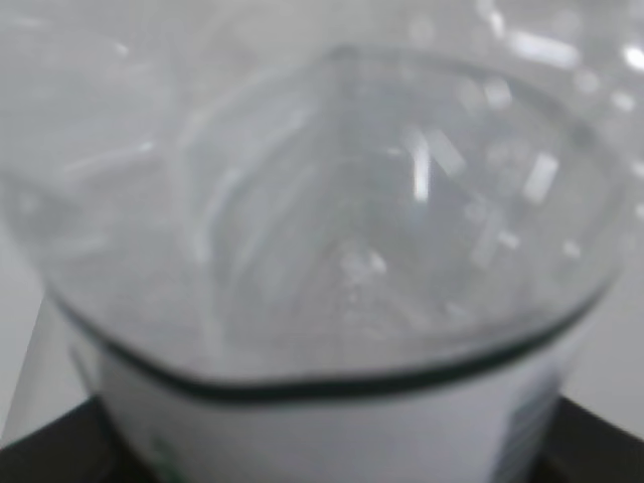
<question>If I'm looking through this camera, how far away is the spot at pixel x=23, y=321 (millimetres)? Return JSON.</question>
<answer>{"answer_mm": 358}</answer>
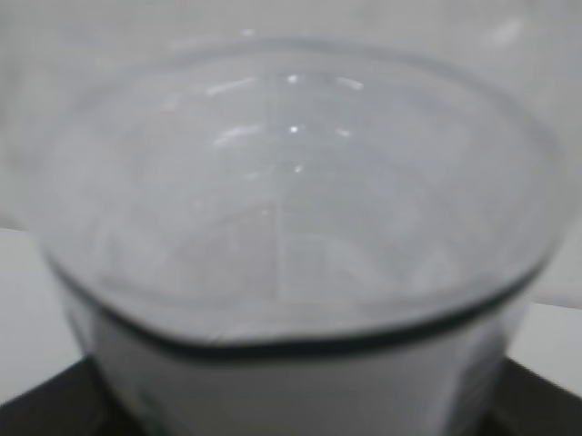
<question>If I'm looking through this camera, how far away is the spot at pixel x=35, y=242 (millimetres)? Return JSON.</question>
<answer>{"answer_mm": 449}</answer>
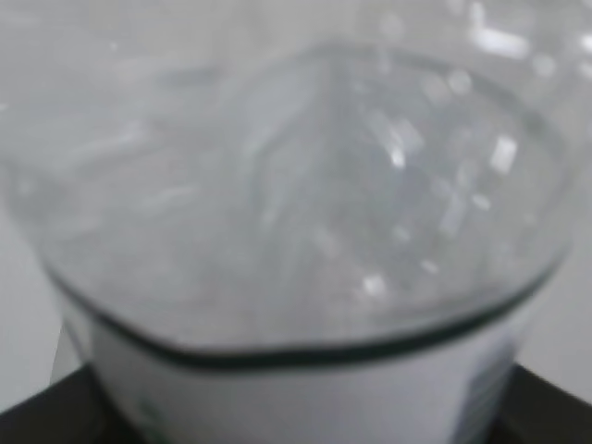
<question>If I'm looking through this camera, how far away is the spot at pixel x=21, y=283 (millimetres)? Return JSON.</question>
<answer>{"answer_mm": 334}</answer>
